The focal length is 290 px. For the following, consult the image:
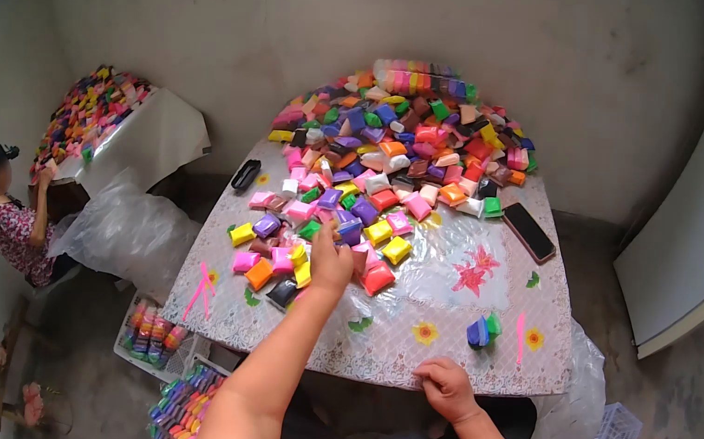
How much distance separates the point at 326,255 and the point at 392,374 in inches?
9.54

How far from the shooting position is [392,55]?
2.949ft

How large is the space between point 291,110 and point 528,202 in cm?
82.5

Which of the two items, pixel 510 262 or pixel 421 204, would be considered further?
pixel 421 204

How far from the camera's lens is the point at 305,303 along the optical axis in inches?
15.12

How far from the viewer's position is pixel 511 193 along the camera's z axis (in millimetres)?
704

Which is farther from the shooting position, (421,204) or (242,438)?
(421,204)

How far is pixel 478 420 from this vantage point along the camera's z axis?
0.342 m

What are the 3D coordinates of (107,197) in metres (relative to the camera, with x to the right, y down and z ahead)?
(-0.951, -0.112, 0.815)

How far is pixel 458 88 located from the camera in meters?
0.689

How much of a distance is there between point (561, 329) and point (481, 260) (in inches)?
9.87

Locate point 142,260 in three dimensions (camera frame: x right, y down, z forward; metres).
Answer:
(-0.865, 0.152, 0.943)

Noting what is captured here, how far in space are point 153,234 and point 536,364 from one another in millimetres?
1367

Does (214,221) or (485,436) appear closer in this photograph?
(485,436)

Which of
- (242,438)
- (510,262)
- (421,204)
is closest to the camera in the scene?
(242,438)

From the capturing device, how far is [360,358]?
47.3 cm

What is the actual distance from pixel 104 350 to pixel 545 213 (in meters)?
2.270

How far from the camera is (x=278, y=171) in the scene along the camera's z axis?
0.814 meters

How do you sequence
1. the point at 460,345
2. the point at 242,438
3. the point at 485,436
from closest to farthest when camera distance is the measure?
the point at 242,438 → the point at 485,436 → the point at 460,345

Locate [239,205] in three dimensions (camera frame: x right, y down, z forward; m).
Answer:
(-0.304, -0.041, 0.740)

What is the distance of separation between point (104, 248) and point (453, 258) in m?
1.242

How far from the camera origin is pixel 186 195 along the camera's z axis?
1.475 meters

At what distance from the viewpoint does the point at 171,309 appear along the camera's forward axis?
55.3cm
